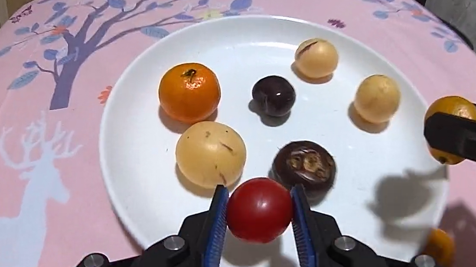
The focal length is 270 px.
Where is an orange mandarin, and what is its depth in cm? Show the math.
Pixel: (189, 93)
Opposite edges: (159, 103), (219, 83)
Span in pixels = √((219 − 159)² + (103 − 83)²) = 63 px
Real span ≈ 4.4 cm
Distance from the camera = focal length × real span / span in pixels = 270 × 4.4 / 63 = 18.9 cm
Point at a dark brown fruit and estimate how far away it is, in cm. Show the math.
Pixel: (304, 164)
Opposite edges: (274, 158), (335, 174)
Span in pixels = √((335 − 274)² + (174 − 158)²) = 63 px
Real span ≈ 4.0 cm
Distance from the camera = focal length × real span / span in pixels = 270 × 4.0 / 63 = 17.1 cm
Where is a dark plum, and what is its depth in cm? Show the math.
Pixel: (273, 95)
Opposite edges: (252, 96), (295, 96)
Span in pixels = 295 − 252 = 43 px
Real span ≈ 3.3 cm
Distance from the camera = focal length × real span / span in pixels = 270 × 3.3 / 43 = 20.7 cm
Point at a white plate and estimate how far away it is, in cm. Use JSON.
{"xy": [245, 33], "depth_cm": 25.8}
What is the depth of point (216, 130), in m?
0.156
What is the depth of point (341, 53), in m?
0.257
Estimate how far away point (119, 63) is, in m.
0.249
